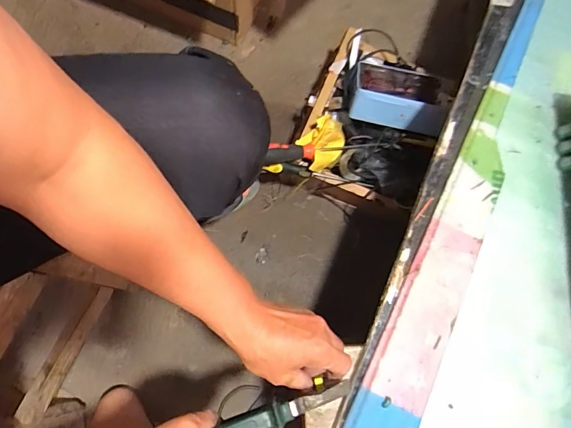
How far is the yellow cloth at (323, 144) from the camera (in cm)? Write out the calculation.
Edges: (343, 133), (308, 169)
Physical span ≈ 8.1 cm
Span in the image = √((343 - 308)² + (169 - 133)²) = 50 px
Focal length ≈ 390 px
Distance from the camera = focal length × physical span / span in the image = 390 × 8.1 / 50 = 63.2 cm
